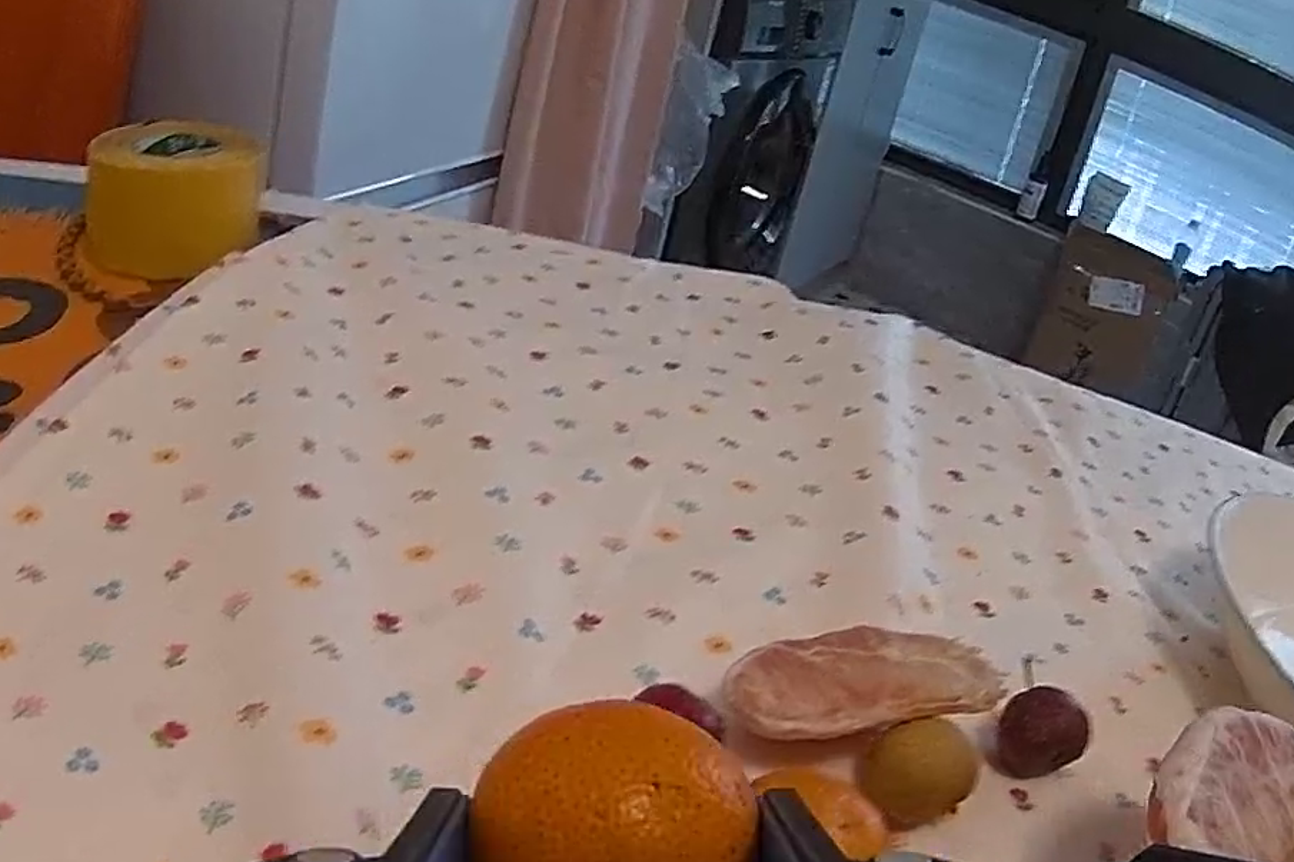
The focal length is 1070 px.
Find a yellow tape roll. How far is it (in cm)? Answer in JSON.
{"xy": [172, 189], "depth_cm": 39.2}
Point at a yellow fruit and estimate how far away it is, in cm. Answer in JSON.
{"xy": [918, 769], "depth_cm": 24.2}
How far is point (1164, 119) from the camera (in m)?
2.345
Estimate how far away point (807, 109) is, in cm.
190.5
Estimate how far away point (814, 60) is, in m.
1.849
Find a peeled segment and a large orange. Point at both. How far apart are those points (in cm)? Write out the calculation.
Peeled segment: at (1237, 789), depth ≈ 20.2 cm
Large orange: at (609, 815), depth ≈ 13.2 cm
Gap in the image plane ≈ 13.8 cm
Depth gap = 20.2 - 13.2 = 7.0 cm
Total distance = sqrt(gap in the image plane^2 + depth gap^2) = sqrt(13.8^2 + 7.0^2) = 15.5 cm
